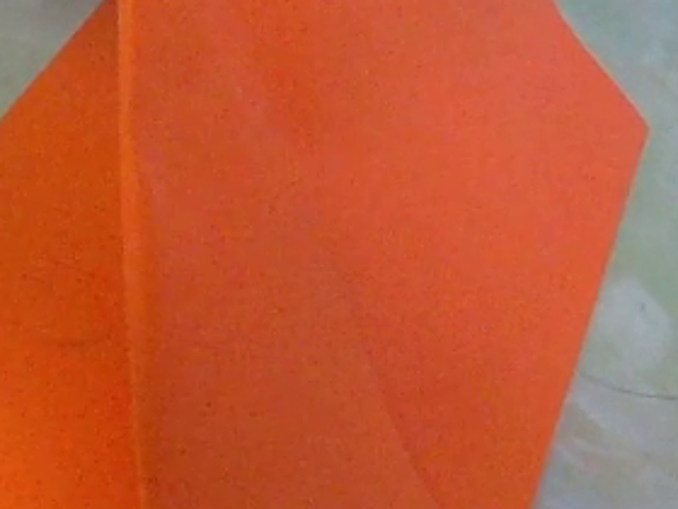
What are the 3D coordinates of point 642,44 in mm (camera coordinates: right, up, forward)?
(60, 41, 203)

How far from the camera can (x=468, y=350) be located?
0.475 feet

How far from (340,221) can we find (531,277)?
3.5 cm

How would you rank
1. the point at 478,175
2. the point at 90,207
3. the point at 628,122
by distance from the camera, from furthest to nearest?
1. the point at 628,122
2. the point at 478,175
3. the point at 90,207

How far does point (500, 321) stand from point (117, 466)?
0.210 ft

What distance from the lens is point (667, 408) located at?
15.6 centimetres

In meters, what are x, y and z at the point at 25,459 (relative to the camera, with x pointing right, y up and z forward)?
(-0.041, -0.027, 0.118)

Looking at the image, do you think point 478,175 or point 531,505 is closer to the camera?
point 531,505

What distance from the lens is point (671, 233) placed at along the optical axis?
0.581 feet

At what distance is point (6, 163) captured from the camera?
14.2cm

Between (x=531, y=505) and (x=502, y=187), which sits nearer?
(x=531, y=505)

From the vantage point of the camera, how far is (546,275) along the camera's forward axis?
15.9 centimetres

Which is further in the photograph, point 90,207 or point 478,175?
point 478,175

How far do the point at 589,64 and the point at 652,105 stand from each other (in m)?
0.015

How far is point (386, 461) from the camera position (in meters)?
0.128

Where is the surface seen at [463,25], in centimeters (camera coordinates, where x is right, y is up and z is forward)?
(2.0, 3.8, 16.8)

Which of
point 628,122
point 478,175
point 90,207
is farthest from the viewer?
point 628,122

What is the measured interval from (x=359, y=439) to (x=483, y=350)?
0.029m

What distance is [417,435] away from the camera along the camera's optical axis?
0.442 ft

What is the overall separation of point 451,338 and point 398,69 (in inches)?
1.72

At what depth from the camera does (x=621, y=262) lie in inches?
6.69

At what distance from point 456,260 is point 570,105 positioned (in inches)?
1.87

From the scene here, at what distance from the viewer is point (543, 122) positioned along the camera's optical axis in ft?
0.575
